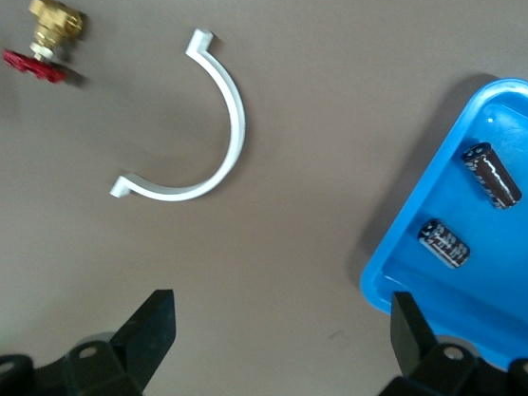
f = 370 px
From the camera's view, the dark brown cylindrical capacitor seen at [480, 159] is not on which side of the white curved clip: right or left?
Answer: Left.
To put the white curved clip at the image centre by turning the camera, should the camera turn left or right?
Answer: Left.
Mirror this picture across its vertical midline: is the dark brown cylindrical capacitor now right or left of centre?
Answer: Left.
